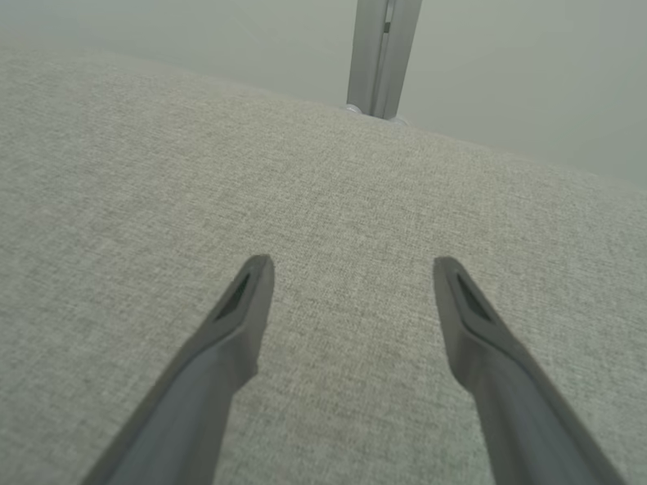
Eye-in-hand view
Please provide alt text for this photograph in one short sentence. Two dark gripper fingers extend over an empty, speckled grey surface with a pale wall behind it.
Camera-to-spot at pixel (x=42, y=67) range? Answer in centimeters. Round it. 27 cm
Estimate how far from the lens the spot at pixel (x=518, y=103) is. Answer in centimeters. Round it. 50 cm
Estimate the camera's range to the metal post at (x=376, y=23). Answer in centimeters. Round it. 50 cm
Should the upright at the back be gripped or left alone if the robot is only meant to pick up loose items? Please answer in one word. Leave
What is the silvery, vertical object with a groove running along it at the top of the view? A metal post
